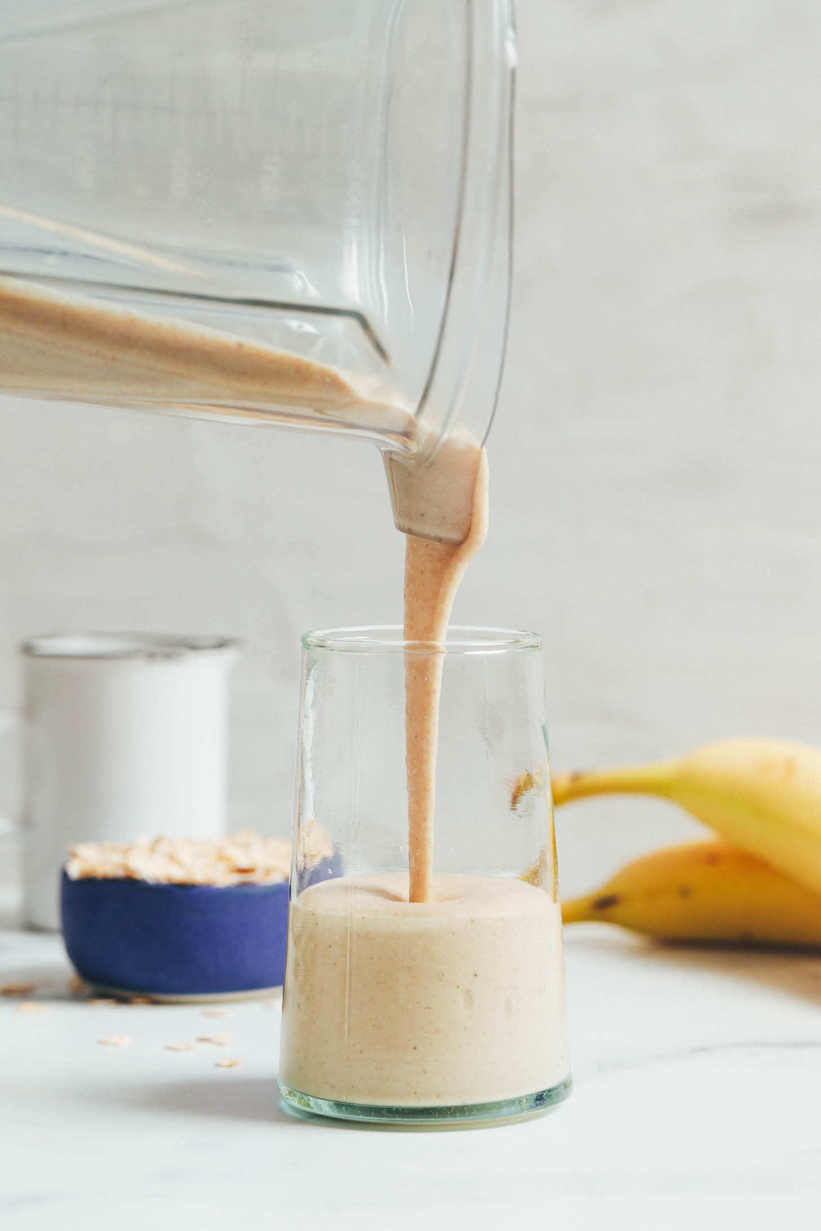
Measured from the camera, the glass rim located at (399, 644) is 0.583 meters away.
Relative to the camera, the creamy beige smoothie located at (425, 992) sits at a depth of 0.564 meters.
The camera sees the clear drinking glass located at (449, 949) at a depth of 0.565 meters.
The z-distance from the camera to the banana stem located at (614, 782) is 0.803 meters.
